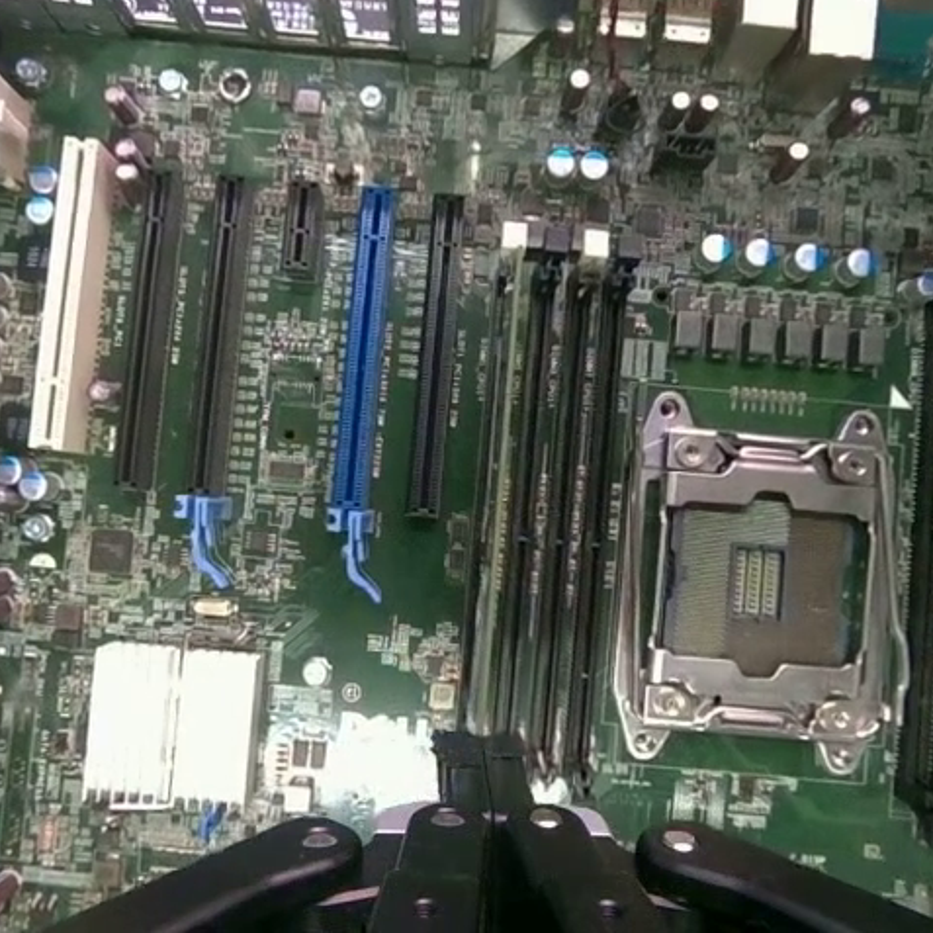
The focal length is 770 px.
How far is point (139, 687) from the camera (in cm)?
21.1
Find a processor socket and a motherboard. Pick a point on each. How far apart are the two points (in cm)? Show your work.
Processor socket: pixel (759, 624), depth ≈ 21.5 cm
Motherboard: pixel (441, 396), depth ≈ 21.9 cm
Gap in the image plane ≈ 11.0 cm
Depth gap = 21.9 − 21.5 = 0.4 cm
Total distance = √(gap in the image plane² + depth gap²) = √(11.0² + 0.4²) = 11.0 cm
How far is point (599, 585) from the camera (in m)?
0.216
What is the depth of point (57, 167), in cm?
22.2
